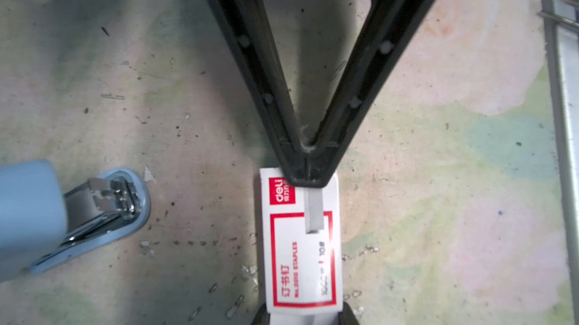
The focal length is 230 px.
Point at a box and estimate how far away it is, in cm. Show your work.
Position in the image: (301, 255)
Edge pixels: (264, 254), (341, 252)
Size in pixels = √((341 - 264)² + (254 - 252)²) = 77 px
True size ≈ 2.9 cm
Distance = focal length · true size / size in pixels = 230 · 2.9 / 77 = 8.7 cm
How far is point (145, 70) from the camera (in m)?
0.113
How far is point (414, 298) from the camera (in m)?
0.097
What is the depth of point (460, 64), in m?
0.106
